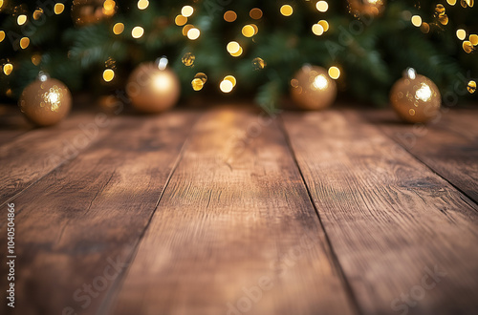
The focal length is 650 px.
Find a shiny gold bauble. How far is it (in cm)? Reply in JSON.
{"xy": [153, 88], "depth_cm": 80.6}
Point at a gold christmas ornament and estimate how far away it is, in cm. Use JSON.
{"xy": [415, 97], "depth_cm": 74.1}
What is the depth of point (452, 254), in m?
0.49
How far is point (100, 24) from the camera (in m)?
0.84
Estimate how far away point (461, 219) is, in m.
0.53
